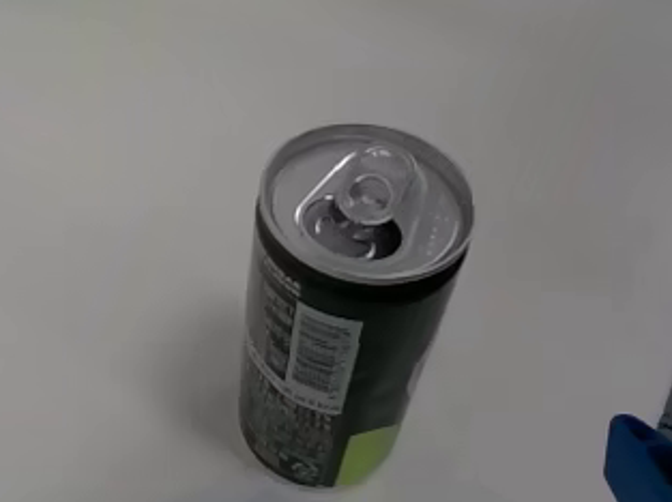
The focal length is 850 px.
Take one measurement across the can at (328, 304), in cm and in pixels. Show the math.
Actual size ~ 5.0 cm
Edges: (245, 296), (442, 317)
Size in pixels = sqrt((442 - 245)**2 + (317 - 296)**2) = 198 px
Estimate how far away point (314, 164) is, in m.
0.21
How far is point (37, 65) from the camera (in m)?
0.39
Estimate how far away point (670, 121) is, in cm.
39.9
